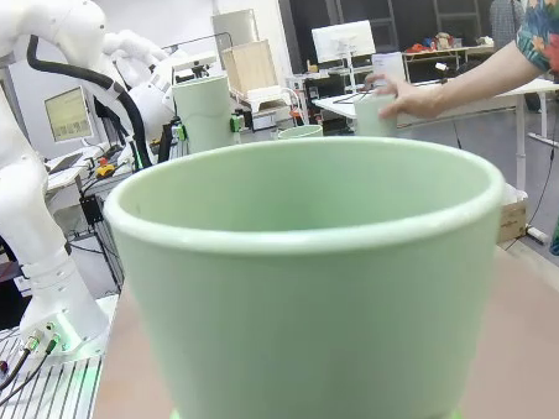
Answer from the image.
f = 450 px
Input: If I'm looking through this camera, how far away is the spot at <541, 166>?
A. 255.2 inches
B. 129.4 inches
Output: B
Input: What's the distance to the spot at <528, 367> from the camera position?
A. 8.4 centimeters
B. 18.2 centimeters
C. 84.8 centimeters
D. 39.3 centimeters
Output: D
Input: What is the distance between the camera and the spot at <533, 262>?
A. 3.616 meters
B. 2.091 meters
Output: B
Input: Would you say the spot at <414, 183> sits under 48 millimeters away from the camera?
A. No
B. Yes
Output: A
